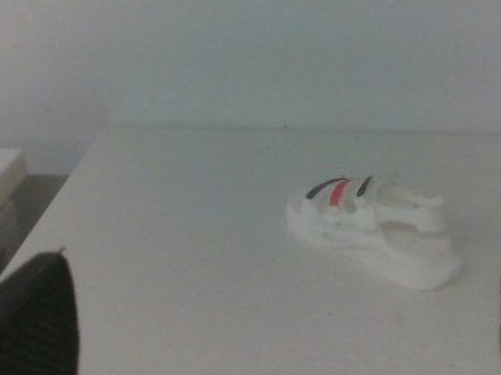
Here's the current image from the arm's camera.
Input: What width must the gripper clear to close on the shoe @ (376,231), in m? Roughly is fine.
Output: 0.06 m
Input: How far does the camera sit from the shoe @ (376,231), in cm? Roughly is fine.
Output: 47 cm
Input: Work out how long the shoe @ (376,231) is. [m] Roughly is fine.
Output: 0.12 m
